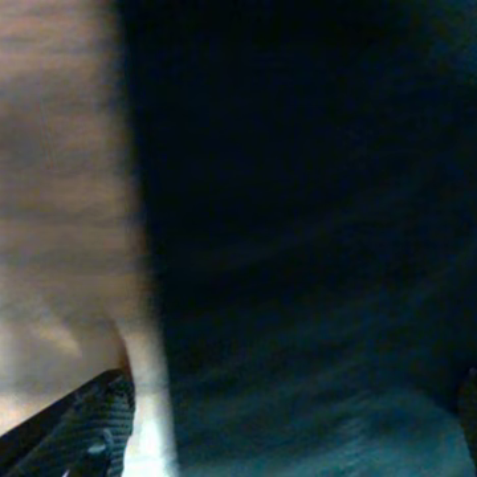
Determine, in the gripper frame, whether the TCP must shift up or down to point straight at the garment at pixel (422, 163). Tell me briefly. Shift up.
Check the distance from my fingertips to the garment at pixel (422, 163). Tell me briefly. Roughly 2.2 in.
